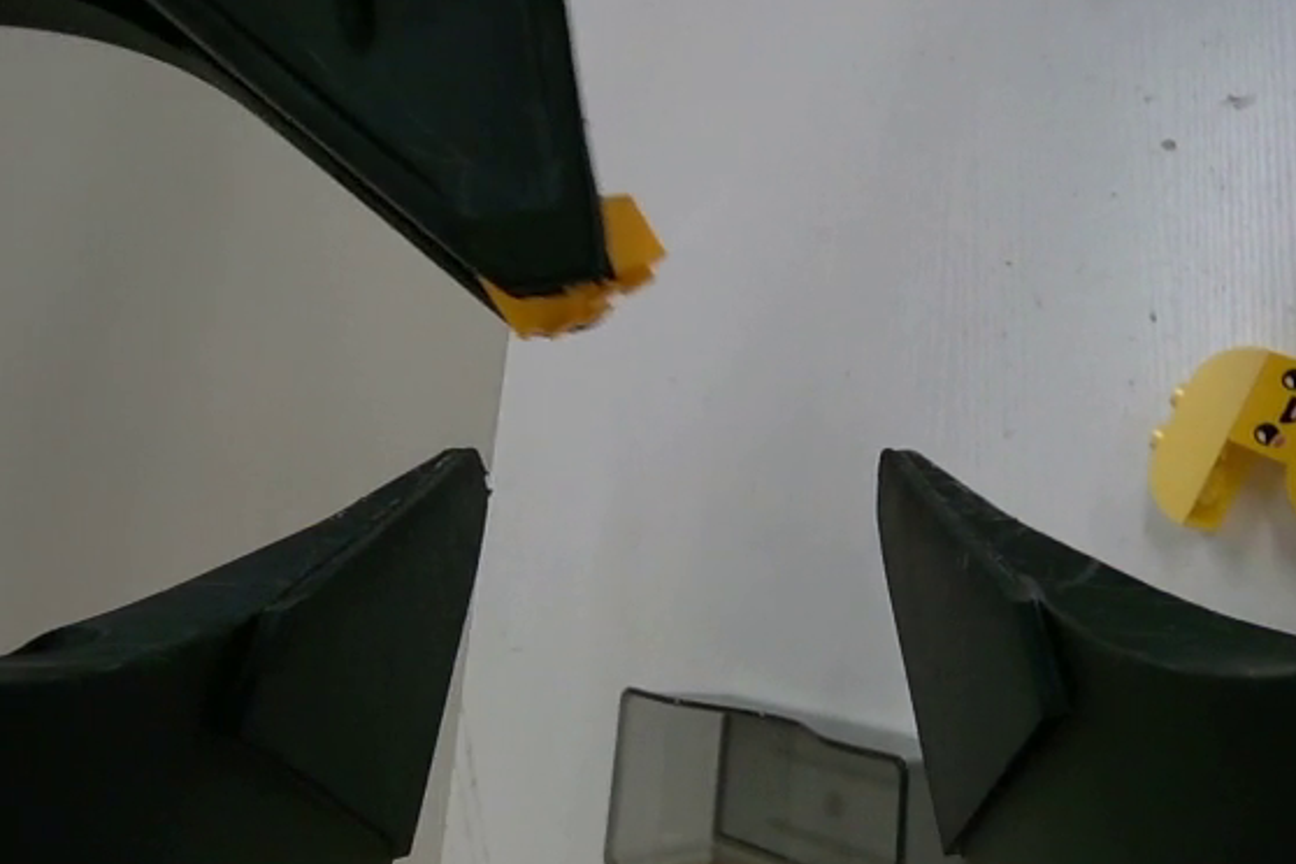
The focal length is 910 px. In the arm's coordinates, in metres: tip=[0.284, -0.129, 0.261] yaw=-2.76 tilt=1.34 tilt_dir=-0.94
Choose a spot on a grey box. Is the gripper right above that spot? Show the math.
Grey box: at (760, 804)
Going straight down, the gripper lands at: (1222, 586)
Gap right in the image ≈ -0.222 m
Gap up in the image ≈ -0.082 m
Image right, in the arm's axes = (cos(yaw), sin(yaw)) = (cos(-2.76), sin(-2.76)) = (-0.928, -0.372)
Image up, in the arm's axes = (-sin(yaw), cos(yaw)) = (0.372, -0.928)
Move = gap right × image right + gap up × image up = -0.222 × (-0.928, -0.372) + (-0.082) × (0.372, -0.928) = (0.176, 0.159) m
Goal = tip + move = (0.284, -0.129) + (0.176, 0.159) = (0.460, 0.030) m
Length of the move = √(0.176² + 0.159²) = 0.237 m
Lined up (within 0.02 m)? 0.237 ≥ 0.02, so no
